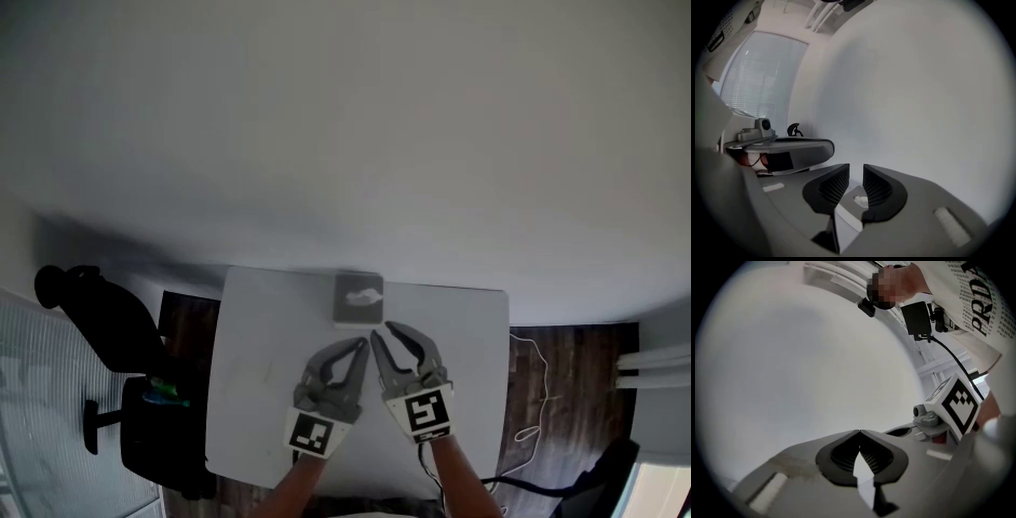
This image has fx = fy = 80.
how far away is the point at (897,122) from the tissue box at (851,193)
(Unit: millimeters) Just about 301 mm.
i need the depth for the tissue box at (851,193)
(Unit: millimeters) Somewhere near 233 mm.
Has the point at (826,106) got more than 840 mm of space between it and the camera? no
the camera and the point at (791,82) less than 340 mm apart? no
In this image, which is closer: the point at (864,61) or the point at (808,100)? The point at (864,61) sits closer.
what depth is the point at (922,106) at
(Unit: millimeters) The point at (922,106) sits about 163 mm away.
